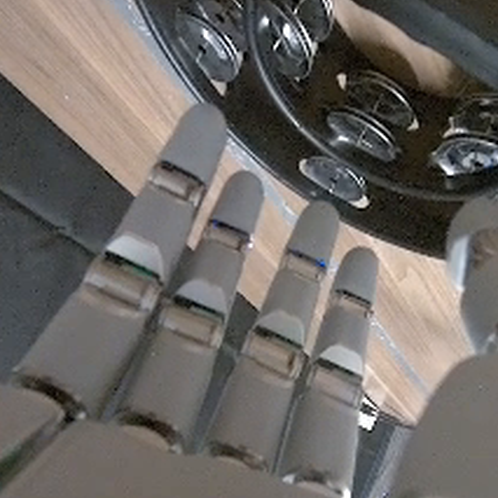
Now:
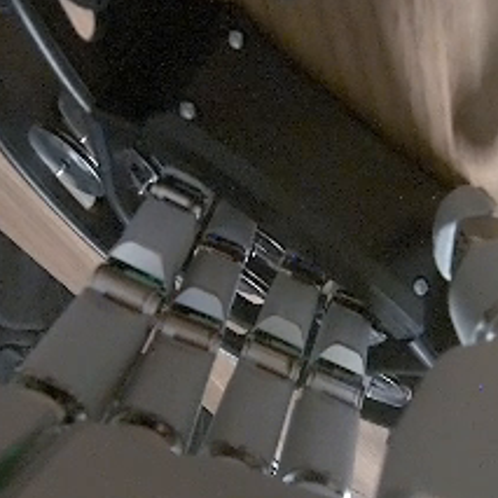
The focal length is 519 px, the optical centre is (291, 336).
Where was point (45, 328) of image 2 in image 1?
hidden
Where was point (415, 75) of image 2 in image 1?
out of view
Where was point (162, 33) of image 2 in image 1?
out of view
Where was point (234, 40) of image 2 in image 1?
out of view
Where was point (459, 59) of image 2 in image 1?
out of view
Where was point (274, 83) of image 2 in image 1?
out of view
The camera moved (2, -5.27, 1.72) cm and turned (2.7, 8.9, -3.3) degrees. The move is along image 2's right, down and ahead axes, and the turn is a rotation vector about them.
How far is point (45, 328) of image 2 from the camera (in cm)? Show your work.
Same point in image 1: hidden, so can't triangulate
Depth by eye: about 61.9 cm
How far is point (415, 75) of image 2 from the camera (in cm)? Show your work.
Same point in image 1: out of view, so can't triangulate
Depth by eye: about 13.4 cm
